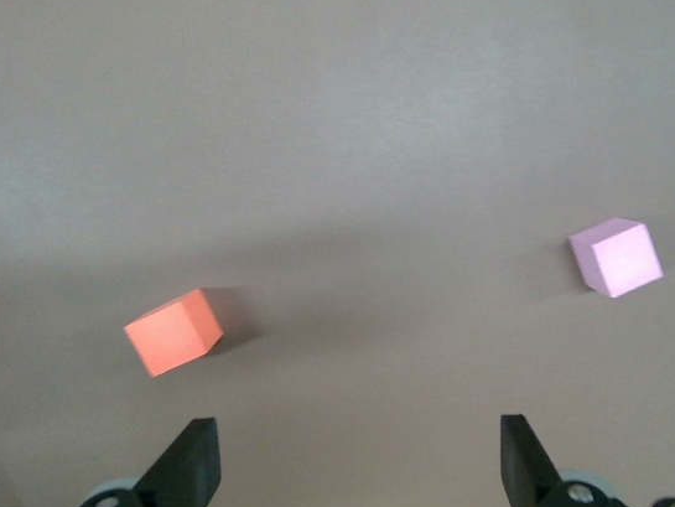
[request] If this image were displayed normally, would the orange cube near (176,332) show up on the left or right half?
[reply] left
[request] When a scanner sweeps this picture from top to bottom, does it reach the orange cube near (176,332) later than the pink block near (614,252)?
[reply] yes
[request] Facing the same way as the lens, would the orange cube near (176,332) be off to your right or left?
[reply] left
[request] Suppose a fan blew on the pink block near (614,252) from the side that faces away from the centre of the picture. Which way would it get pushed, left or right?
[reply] left
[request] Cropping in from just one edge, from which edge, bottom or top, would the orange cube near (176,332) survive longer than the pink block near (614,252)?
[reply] top
